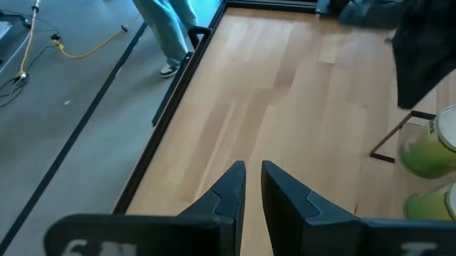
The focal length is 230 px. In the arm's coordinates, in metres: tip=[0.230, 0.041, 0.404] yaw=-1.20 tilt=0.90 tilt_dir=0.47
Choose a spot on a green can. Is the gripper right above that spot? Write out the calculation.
Green can: pixel (428, 149)
Going straight down, the gripper lands at: (261, 246)
Offset right in the picture: about 0.227 m
Offset up in the picture: about 0.092 m
Picture right, in the arm's axes = (cos(yaw), sin(yaw)) = (cos(-1.20), sin(-1.20)) = (0.362, -0.932)
Picture up, in the arm's axes = (-sin(yaw), cos(yaw)) = (0.932, 0.362)
Move = offset right * picture right + offset up * picture up = 0.227 * (0.362, -0.932) + 0.092 * (0.932, 0.362) = (0.168, -0.178) m
New position = tip + move = (0.230, 0.041) + (0.168, -0.178) = (0.398, -0.137) m
Length of the move = sqrt(0.168^2 + (-0.178)^2) = 0.245 m
Lined up (within 0.02 m)? 0.245 >= 0.02, so no
